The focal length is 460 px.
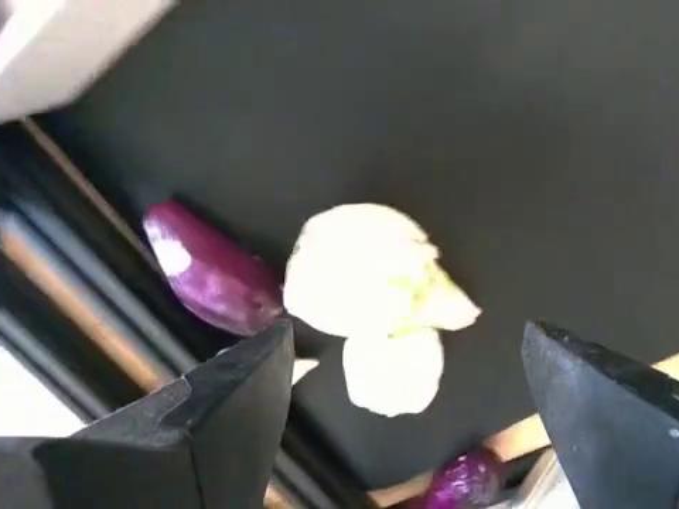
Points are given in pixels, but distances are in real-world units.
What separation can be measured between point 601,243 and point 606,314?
0.088ft

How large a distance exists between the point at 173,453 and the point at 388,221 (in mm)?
94

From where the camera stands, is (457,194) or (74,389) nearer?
(457,194)

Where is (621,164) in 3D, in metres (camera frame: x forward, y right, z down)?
(0.125, 0.081, -0.026)

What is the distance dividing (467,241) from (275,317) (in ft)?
0.241

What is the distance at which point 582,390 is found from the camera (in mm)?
79

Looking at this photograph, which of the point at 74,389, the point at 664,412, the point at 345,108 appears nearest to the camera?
the point at 664,412

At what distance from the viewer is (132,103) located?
156 millimetres

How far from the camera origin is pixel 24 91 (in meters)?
0.137

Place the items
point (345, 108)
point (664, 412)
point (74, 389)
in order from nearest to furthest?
point (664, 412) < point (345, 108) < point (74, 389)

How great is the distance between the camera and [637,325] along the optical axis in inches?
5.76

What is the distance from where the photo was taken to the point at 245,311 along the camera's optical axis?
163 mm

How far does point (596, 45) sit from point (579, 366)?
85mm

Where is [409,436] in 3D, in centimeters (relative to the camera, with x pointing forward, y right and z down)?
(19.4, 3.0, 7.8)

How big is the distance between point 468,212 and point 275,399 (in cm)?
8.6

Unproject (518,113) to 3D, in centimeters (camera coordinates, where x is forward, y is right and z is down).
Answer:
(12.7, 5.1, -4.0)

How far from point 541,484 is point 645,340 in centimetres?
7.7

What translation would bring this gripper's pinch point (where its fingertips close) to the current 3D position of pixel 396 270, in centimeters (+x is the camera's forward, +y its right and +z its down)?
(2.3, -0.1, -1.6)

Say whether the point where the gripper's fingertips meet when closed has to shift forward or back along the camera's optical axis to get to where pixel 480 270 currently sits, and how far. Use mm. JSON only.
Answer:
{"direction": "forward", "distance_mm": 44}

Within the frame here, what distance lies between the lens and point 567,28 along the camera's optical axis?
11.4 centimetres

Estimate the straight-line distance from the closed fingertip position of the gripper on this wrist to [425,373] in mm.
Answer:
45

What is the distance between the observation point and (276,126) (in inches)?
5.77

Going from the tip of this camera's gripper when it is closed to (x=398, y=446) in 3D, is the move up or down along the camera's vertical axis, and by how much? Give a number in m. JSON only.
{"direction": "down", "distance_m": 0.064}

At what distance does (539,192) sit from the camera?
0.135 metres

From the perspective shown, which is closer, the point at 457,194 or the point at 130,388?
the point at 457,194

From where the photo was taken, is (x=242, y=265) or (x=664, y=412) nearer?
(x=664, y=412)

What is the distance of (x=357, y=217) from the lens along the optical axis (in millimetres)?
137
